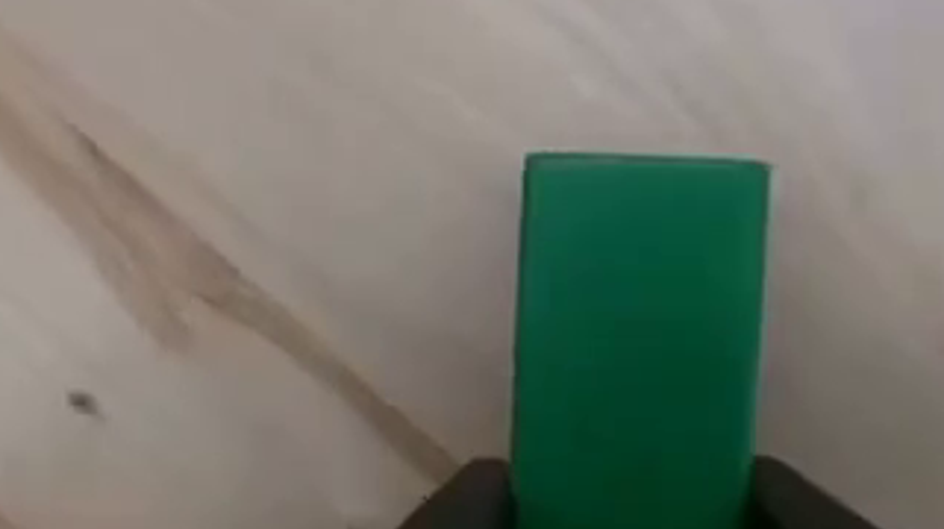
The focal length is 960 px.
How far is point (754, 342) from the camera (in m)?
0.09
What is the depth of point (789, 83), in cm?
10.2
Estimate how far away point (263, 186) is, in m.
0.11
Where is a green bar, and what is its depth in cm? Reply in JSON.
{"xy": [642, 224], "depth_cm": 9.0}
